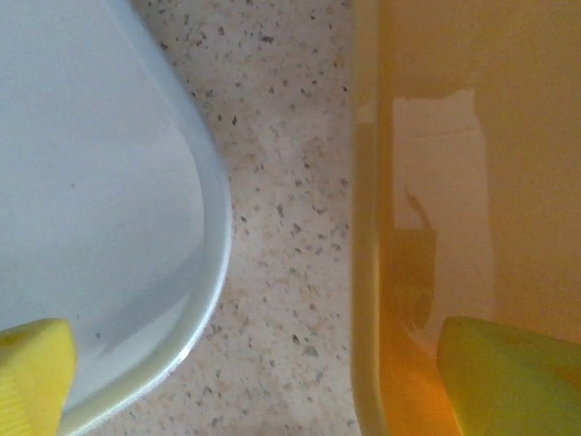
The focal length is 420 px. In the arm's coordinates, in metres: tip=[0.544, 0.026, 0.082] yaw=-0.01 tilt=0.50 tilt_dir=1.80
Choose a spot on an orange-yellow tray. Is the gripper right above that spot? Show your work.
Orange-yellow tray: at (483, 82)
Spot straight below the gripper: (276, 279)
Gap right in the picture ≈ 0.073 m
Gap up in the picture ≈ 0.070 m
Picture right, in the arm's axes = (cos(yaw), sin(yaw)) = (cos(-0.01), sin(-0.01)) = (1.000, -0.010)
Picture up, in the arm's axes = (-sin(yaw), cos(yaw)) = (0.010, 1.000)
Move = gap right × picture right + gap up × picture up = 0.073 × (1.000, -0.010) + 0.070 × (0.010, 1.000) = (0.074, 0.069) m
Goal = tip + move = (0.544, 0.026) + (0.074, 0.069) = (0.618, 0.095) m
Distance to move = √(0.074² + 0.069²) = 0.101 m
Lined up (within 0.02 m)? 0.101 ≥ 0.02, so no
